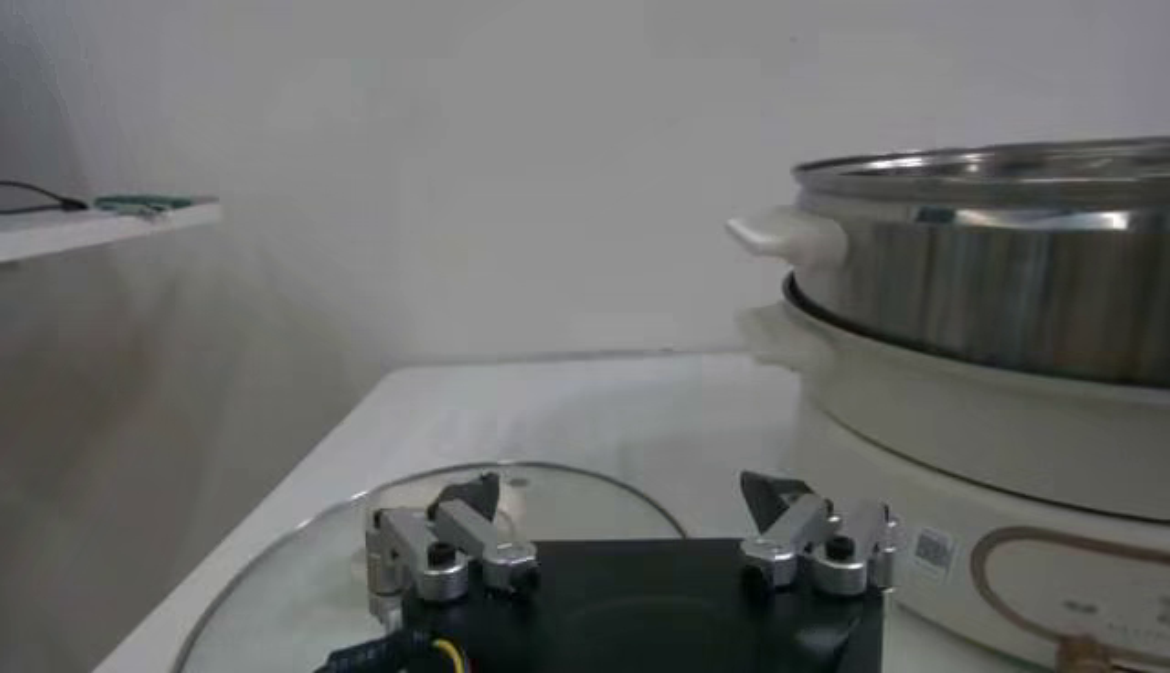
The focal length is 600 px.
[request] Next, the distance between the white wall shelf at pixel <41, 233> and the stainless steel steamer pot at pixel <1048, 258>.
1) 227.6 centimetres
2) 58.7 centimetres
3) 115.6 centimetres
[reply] 2) 58.7 centimetres
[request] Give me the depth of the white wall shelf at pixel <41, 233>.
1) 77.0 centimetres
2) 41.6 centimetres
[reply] 2) 41.6 centimetres
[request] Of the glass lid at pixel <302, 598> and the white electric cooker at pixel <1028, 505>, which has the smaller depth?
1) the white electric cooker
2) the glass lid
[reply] 1) the white electric cooker
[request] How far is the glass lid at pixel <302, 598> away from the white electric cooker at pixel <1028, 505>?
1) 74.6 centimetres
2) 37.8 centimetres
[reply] 2) 37.8 centimetres
